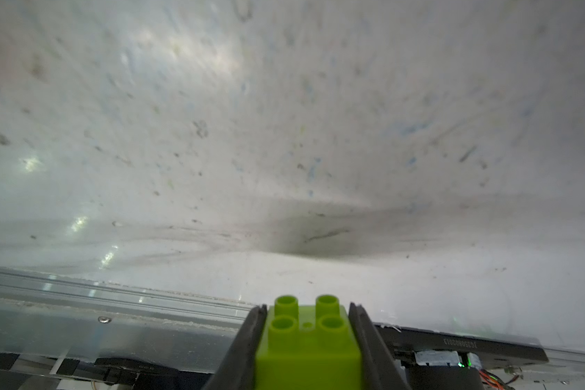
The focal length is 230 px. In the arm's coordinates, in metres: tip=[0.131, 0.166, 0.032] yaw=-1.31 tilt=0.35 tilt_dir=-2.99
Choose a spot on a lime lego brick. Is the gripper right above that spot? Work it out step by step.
Lime lego brick: pixel (308, 350)
Where the gripper would land: (311, 263)
Offset right in the image ≈ 0.000 m
Offset up in the image ≈ 0.024 m (measured parallel to the ground, though from here the point appears below the landing spot)
Image right, in the arm's axes = (cos(yaw), sin(yaw)) = (cos(-1.31), sin(-1.31)) = (0.258, -0.966)
Image up, in the arm's axes = (-sin(yaw), cos(yaw)) = (0.966, 0.258)
Move = offset right · image right + offset up · image up = 0.000 · (0.258, -0.966) + 0.024 · (0.966, 0.258) = (0.023, 0.006) m
Target = tip + move = (0.131, 0.166) + (0.023, 0.006) = (0.154, 0.172) m
Length of the move = √(0.023² + 0.006²) = 0.024 m
Lined up (within 0.02 m)? 0.024 ≥ 0.02, so no
